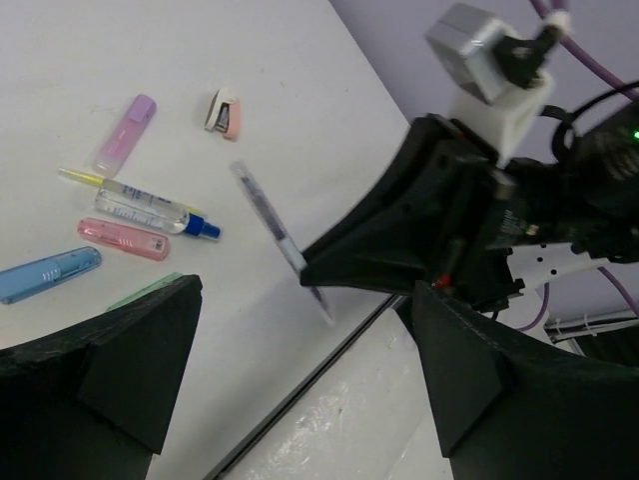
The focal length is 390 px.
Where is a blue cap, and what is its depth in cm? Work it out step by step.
Location: (198, 227)
Edges: (188, 223), (219, 235)
Size in the image = √((219 − 188)² + (235 − 223)²) = 33 px
Real size ≈ 3.7 cm
Depth = focal length × real size ÷ size in the image = 390 × 3.7 ÷ 33 = 43.7 cm
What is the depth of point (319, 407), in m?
0.455
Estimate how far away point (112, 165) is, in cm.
41.5
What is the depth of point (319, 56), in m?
0.715
